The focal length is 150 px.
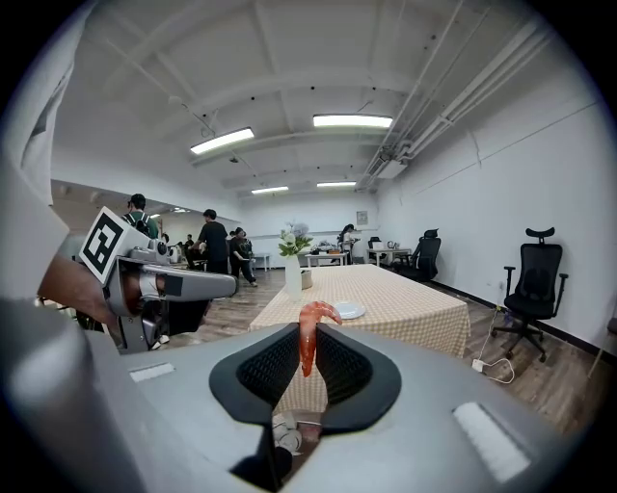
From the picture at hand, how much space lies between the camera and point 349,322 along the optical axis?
42.4 cm

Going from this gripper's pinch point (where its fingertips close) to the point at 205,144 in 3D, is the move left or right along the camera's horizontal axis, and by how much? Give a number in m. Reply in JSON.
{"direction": "left", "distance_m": 1.717}

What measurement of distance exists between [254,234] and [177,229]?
287.4 centimetres

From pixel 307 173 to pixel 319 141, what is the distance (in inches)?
65.06

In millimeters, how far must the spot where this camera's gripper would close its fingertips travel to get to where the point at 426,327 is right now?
539

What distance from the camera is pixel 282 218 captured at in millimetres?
5636

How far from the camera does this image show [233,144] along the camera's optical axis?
2.745m

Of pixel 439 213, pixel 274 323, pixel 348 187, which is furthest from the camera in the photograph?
pixel 348 187

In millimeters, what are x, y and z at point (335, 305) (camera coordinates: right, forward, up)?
(107, 551, -230)

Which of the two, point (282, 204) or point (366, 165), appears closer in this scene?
point (366, 165)

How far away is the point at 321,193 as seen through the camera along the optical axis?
5.555m

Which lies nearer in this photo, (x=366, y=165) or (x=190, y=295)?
(x=190, y=295)

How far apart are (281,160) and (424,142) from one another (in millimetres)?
3409

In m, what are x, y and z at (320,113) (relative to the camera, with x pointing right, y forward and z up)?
(0.224, 2.227, 2.632)

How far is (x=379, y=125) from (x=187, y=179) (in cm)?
440.9

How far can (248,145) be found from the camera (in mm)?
2908

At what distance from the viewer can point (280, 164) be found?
3842 mm

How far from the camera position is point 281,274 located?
15.157 ft

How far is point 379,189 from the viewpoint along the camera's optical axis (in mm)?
5141

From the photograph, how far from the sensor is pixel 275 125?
2.489 metres

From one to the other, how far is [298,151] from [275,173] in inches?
51.57

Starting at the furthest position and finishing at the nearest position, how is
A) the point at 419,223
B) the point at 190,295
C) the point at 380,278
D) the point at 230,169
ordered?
the point at 230,169 → the point at 419,223 → the point at 380,278 → the point at 190,295

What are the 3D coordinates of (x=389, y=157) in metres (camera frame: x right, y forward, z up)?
(1.958, 2.924, 2.199)

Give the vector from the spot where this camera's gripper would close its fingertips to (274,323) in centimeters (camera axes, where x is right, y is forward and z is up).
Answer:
(-11.0, 34.6, -20.0)

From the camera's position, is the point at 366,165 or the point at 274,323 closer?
the point at 274,323

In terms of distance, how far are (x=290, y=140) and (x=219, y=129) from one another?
158.2 centimetres

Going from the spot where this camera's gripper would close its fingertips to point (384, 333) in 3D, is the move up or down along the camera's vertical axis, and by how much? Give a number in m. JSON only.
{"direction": "down", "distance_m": 0.221}
